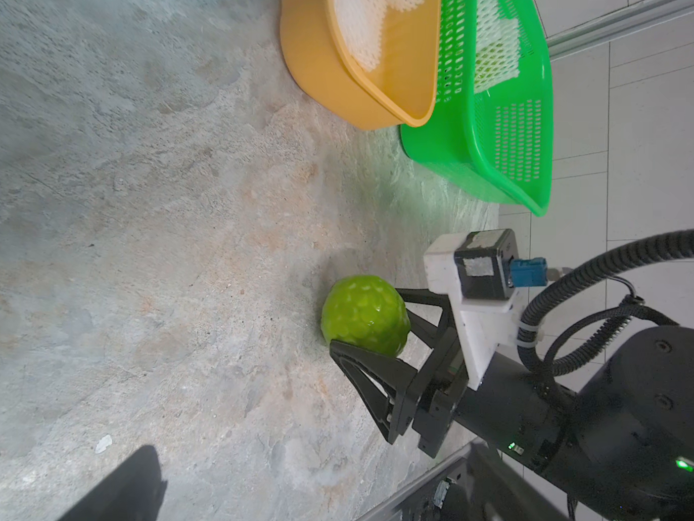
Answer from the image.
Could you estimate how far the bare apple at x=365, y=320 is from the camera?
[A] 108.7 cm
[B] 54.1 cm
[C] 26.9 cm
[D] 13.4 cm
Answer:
C
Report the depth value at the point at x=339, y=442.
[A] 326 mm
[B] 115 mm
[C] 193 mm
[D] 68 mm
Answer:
A
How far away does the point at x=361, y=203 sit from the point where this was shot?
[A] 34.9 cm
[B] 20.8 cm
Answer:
A
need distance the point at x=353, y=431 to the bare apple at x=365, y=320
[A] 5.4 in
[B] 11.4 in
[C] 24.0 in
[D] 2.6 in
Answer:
A
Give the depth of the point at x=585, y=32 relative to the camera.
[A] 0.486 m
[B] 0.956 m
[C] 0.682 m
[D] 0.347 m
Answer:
C
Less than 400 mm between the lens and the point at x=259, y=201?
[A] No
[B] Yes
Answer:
B
